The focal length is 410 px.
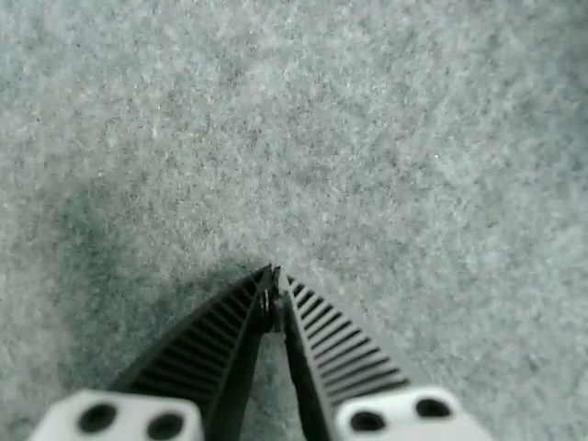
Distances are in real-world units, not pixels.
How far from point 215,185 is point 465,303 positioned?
8.5cm

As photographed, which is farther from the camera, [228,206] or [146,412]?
[228,206]

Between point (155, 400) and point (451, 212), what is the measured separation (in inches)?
3.63

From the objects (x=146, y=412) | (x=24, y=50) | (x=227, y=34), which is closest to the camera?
(x=146, y=412)

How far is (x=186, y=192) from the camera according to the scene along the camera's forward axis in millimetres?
140

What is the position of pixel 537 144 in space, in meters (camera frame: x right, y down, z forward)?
(0.069, -0.021, 0.117)

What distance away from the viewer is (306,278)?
13.1cm

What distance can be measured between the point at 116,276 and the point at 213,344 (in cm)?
6.7

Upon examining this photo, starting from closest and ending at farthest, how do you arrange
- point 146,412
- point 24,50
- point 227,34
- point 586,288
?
point 146,412
point 586,288
point 227,34
point 24,50

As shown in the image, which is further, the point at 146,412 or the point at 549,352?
the point at 549,352

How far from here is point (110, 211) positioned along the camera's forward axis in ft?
0.480

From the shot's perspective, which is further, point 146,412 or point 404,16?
point 404,16

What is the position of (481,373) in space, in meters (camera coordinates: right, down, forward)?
(0.054, 0.044, 0.119)

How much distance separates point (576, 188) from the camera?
11.5cm

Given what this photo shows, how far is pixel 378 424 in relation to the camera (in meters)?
0.072

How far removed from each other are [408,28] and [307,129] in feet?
0.137

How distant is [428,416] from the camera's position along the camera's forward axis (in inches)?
3.00

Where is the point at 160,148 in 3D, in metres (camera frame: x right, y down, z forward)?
(-0.045, -0.025, 0.142)

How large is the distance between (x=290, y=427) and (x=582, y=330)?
0.089 metres

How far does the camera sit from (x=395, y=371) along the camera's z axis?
85mm

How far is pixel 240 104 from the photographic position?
13.5cm

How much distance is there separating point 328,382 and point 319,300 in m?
0.028

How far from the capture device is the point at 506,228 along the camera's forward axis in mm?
118
